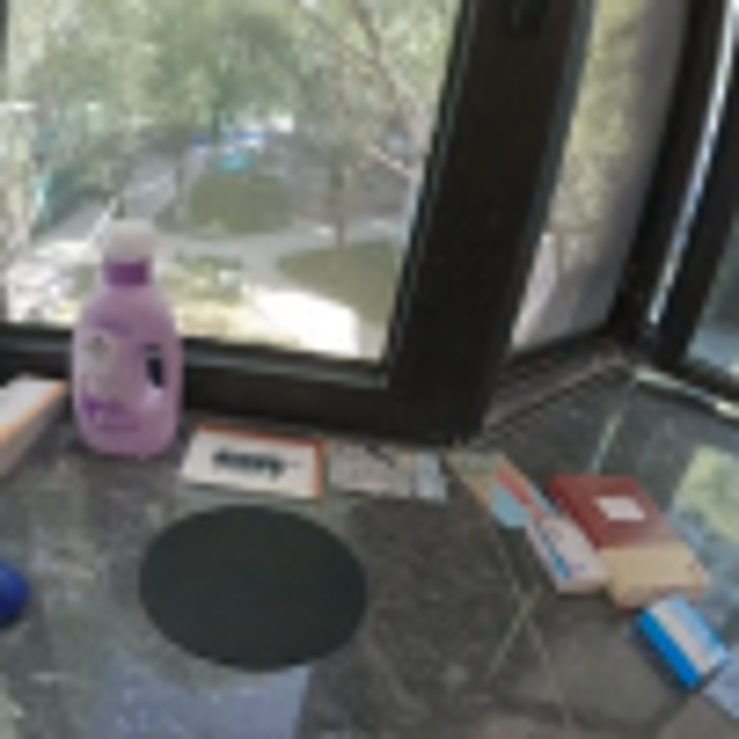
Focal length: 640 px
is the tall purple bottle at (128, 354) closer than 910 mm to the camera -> yes
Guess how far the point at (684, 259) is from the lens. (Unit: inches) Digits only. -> 49.9
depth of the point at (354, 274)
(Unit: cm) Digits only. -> 81.5
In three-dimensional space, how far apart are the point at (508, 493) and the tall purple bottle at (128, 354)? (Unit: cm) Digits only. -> 49.6
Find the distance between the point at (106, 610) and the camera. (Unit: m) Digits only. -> 0.503
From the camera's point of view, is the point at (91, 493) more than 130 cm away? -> no
